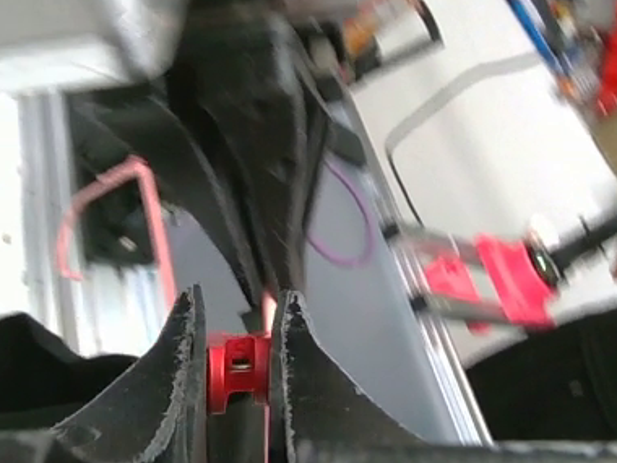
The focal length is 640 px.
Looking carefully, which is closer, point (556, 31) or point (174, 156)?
point (174, 156)

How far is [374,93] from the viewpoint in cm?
286.1

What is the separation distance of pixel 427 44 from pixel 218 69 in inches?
63.95

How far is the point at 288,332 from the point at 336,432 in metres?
0.041

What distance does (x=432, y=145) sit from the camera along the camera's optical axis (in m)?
2.666

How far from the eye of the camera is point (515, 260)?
43.51 inches

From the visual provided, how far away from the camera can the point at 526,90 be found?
2489mm

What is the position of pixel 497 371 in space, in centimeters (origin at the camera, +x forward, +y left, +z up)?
(120.3, -35.1, -25.8)

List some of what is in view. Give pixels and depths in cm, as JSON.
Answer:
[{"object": "clip", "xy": [234, 374], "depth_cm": 13.4}, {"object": "underwear", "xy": [2, 366], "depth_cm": 39.8}]

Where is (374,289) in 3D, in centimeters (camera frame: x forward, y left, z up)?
(82.7, -8.4, -7.4)

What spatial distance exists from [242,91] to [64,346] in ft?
1.166

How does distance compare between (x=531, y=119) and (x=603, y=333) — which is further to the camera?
(x=531, y=119)

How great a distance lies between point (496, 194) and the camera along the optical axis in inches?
98.07

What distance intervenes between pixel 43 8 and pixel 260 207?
108 millimetres

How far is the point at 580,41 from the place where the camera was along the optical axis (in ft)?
8.232

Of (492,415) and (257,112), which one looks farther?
(492,415)

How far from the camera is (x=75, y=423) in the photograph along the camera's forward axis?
3.06 inches

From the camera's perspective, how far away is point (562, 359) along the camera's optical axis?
1.138 meters
